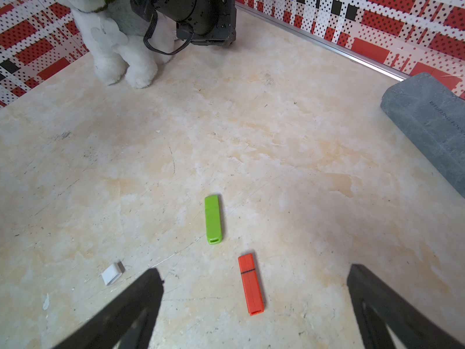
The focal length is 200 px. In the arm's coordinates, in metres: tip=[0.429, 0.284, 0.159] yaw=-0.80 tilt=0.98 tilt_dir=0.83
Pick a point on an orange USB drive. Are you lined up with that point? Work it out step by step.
Orange USB drive: at (254, 299)
Going straight down, the gripper lands at: (266, 288)
Offset right in the picture ~ -0.013 m
Offset up in the picture ~ -0.010 m
Picture right, in the arm's axes = (cos(yaw), sin(yaw)) = (cos(-0.80), sin(-0.80)) = (0.697, -0.717)
Picture up, in the arm's axes = (-sin(yaw), cos(yaw)) = (0.717, 0.697)
Move = offset right * picture right + offset up * picture up = -0.013 * (0.697, -0.717) + (-0.010) * (0.717, 0.697) = (-0.016, 0.002) m
Goal = tip + move = (0.429, 0.284) + (-0.016, 0.002) = (0.413, 0.286) m
Distance to move = sqrt((-0.016)**2 + 0.002**2) = 0.016 m
Lined up (within 0.02 m)? 0.016 < 0.02, so yes
